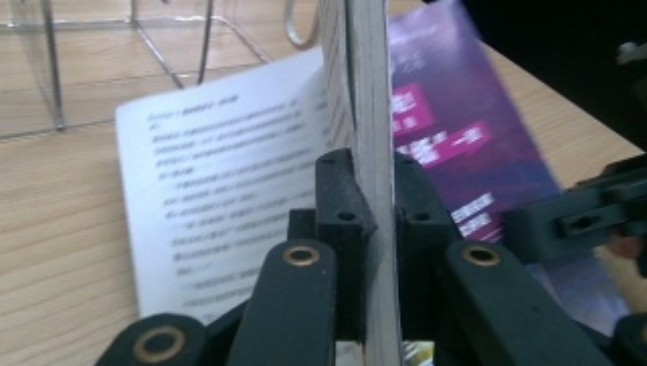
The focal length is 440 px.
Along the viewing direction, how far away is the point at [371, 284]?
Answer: 78 millimetres.
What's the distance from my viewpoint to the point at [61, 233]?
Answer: 196 millimetres.
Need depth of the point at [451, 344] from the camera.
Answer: 70 millimetres.
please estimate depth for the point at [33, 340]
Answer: 163 millimetres.
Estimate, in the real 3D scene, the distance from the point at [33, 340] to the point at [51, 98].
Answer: 130 millimetres.
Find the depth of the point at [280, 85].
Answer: 214 millimetres.
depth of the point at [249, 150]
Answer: 206 millimetres.
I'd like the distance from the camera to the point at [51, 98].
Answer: 230 millimetres.
